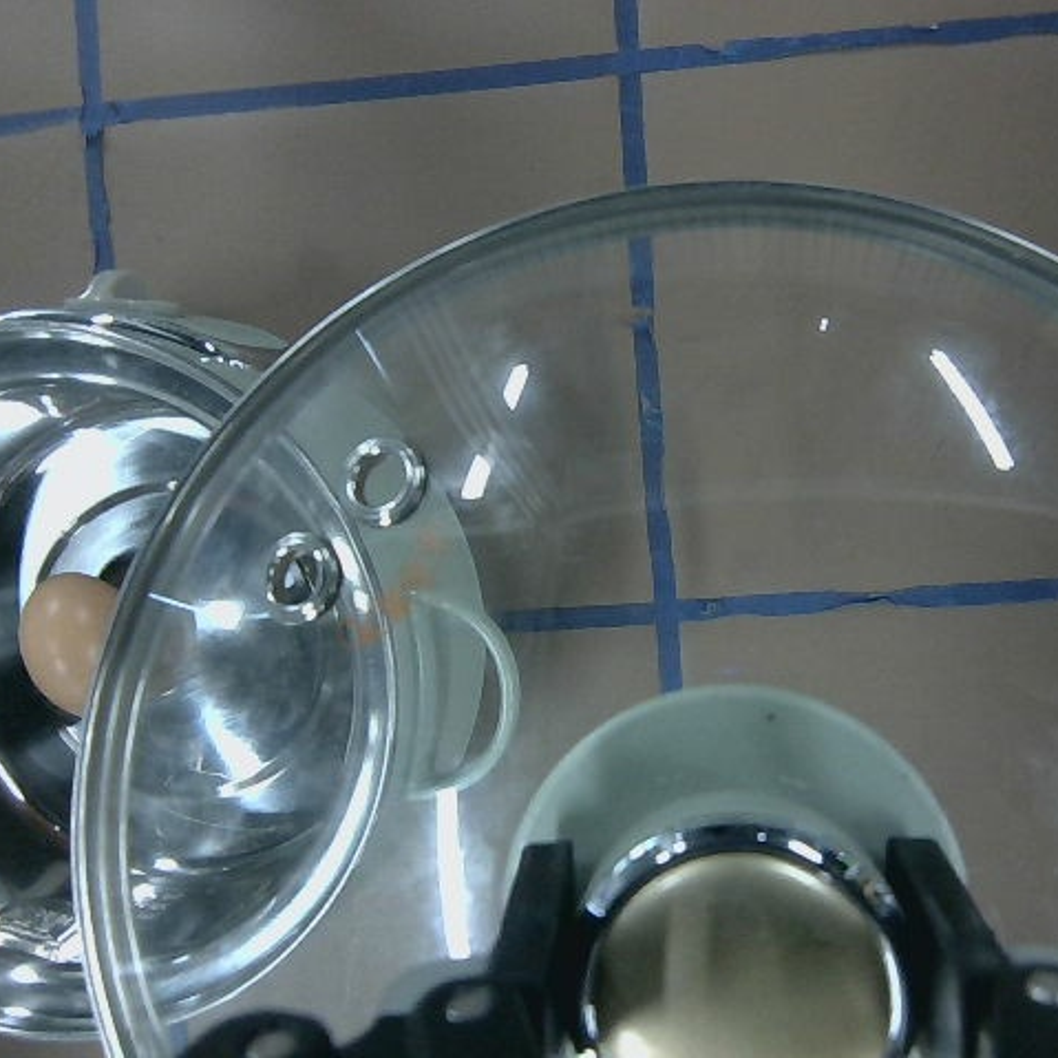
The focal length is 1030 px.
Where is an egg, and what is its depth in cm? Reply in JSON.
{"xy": [65, 617], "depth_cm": 39.0}
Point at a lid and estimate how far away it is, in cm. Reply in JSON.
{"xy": [827, 460], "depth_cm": 44.4}
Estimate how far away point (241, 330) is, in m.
0.39
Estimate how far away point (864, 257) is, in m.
0.20
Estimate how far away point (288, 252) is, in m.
0.46
